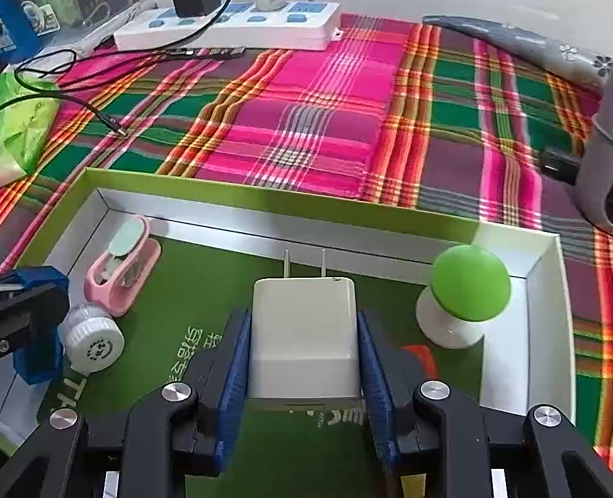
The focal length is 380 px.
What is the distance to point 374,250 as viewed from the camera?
173 millimetres

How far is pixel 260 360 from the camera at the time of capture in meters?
0.106

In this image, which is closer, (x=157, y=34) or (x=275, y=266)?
(x=275, y=266)

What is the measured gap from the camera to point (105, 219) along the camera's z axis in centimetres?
20.3

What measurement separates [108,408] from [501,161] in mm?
246

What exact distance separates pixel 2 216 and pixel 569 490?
0.331m

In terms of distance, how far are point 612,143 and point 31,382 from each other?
0.296 meters

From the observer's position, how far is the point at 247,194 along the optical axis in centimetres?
16.6

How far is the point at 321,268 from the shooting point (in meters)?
0.176

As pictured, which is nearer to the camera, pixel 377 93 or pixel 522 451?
pixel 522 451

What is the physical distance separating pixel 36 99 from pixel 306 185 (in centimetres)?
27.1

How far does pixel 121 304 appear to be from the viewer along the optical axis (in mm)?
162

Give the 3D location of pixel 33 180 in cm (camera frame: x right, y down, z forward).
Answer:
(-21.2, -4.9, 23.6)

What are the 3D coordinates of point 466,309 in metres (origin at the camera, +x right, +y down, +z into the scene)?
(0.058, 0.022, 0.128)

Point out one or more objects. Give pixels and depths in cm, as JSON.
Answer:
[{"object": "green-lined tray", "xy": [278, 205], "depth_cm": 16.7}, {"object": "pink clip", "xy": [119, 270], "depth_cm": 15.8}, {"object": "green-capped white knob", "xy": [464, 296], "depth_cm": 13.0}, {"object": "white ridged disc", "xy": [92, 346], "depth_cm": 13.6}, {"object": "plaid tabletop", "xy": [322, 119], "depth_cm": 23.9}, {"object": "white charger", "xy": [305, 341], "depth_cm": 10.8}]

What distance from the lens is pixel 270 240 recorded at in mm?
186

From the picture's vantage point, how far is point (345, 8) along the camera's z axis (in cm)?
46.6
